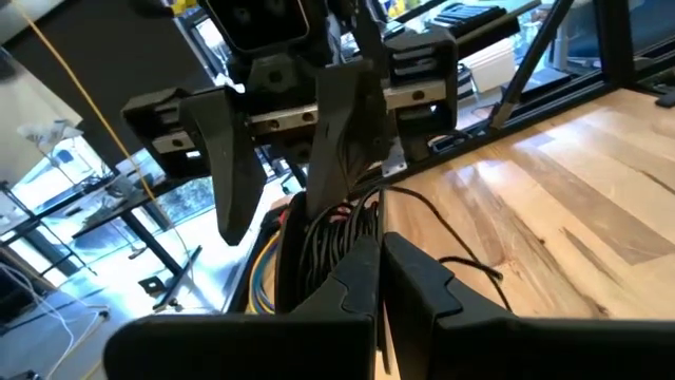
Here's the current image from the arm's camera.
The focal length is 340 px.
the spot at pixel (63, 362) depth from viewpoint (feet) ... 8.3
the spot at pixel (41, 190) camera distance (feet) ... 11.3
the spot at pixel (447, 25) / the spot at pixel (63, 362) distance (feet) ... 11.0
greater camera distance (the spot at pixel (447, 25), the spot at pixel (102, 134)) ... spot at pixel (102, 134)
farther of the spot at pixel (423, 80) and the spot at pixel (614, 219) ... spot at pixel (614, 219)
